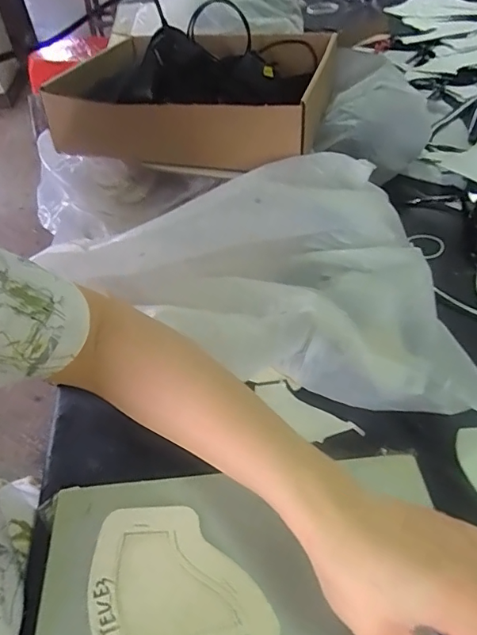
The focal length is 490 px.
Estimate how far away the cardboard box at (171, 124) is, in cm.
65.1
